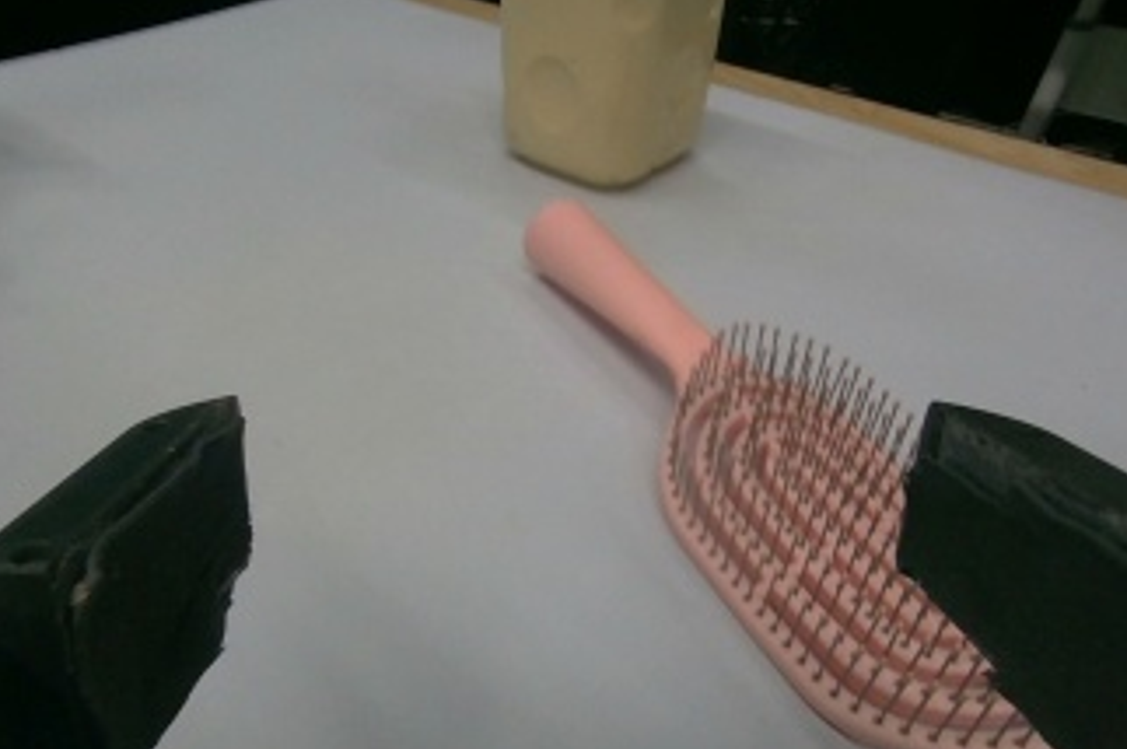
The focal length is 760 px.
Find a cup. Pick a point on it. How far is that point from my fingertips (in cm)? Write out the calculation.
Where the fingertips would meet: pixel (556, 439), depth ≈ 11.2 cm
Cup: pixel (610, 71), depth ≈ 31.8 cm
Ahead = object depth - fingertip depth = 31.8 - 11.2 = 20.6 cm
Right of the fingertips ≈ 3.9 cm
Down from the fingertips ≈ -14.2 cm
Total distance = √(ahead² + right² + down²) = √(20.6² + 3.9² + (-14.2)²) = 25.3 cm
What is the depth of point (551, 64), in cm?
33.4
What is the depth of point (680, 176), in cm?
37.1
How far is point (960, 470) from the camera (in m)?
0.078
